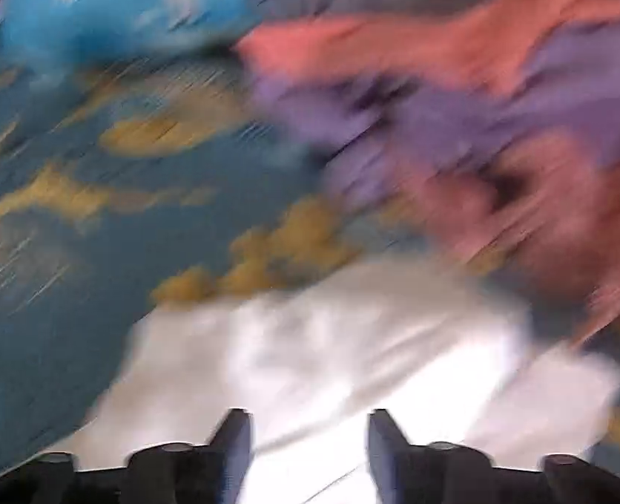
Let me check the distance from the point at (58, 231) to the point at (492, 485). Report lengths in millimetres. Leave out the unit.
Answer:
336
Which is more close to camera, the point at (492, 485) or the point at (58, 231)?
Answer:
point at (492, 485)
depth of the point at (575, 122)
Report lengths in millimetres. Leave out the unit.
Answer:
333
the depth at the point at (72, 276), in millimetres? Leave out the unit.
Answer:
311
Calculate the distance from the point at (72, 276) to the point at (575, 122). Report lengths in millimetres. Leave out the unit.
Answer:
336
The point at (101, 480) to the point at (397, 246), how far, in millimetres? Leave out the unit.
Answer:
304
Which of these two is further from the camera: the point at (101, 480), the point at (322, 110)?
Answer:
point at (322, 110)
Tell me the distance from the viewpoint to the point at (397, 246). Report lengths in millimetres. Leave out the unit.
Answer:
367
